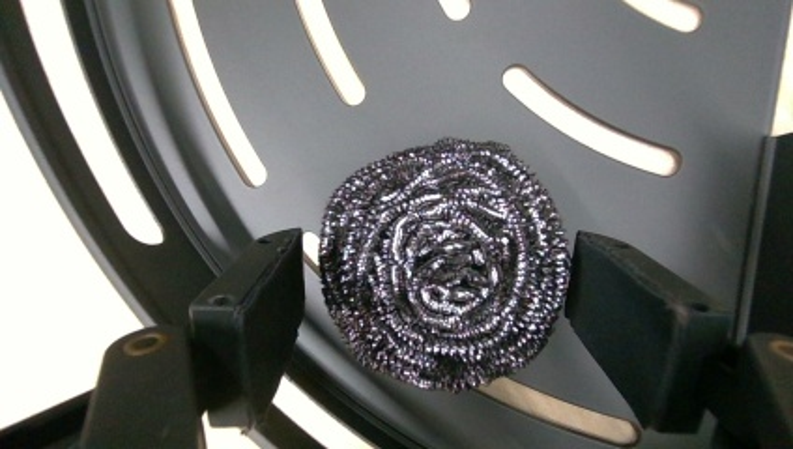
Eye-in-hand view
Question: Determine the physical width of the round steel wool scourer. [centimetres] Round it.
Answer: 5 centimetres.

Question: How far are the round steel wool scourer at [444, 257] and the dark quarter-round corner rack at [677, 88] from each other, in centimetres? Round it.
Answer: 9 centimetres.

